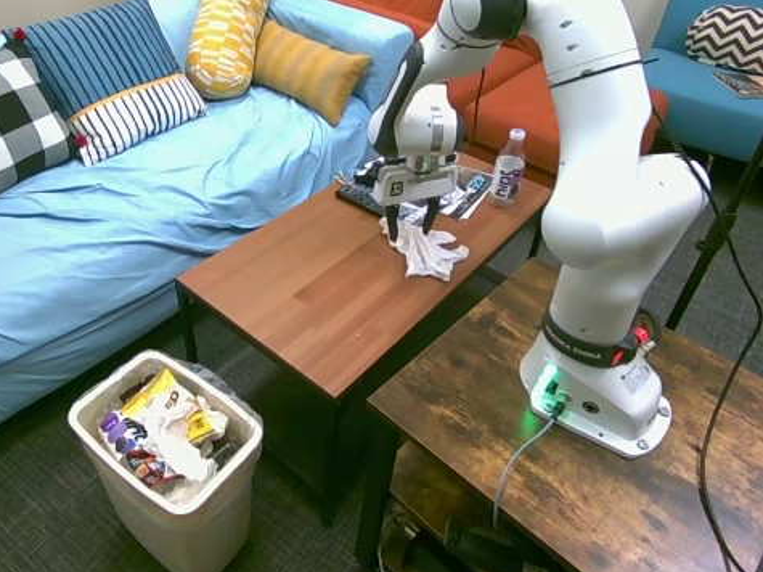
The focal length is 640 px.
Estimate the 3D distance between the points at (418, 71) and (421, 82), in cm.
2.3
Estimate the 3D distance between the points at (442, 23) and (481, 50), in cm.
7.8
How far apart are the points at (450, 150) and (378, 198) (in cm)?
19.6
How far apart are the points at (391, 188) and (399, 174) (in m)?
0.034
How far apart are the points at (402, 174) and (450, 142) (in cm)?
15.4
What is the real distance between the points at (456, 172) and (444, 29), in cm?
43.4
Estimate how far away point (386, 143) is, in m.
1.188
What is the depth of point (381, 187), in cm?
132.3
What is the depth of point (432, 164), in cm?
132.0
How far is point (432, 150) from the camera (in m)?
1.208
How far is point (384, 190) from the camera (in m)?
1.321
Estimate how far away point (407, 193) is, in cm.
135.1
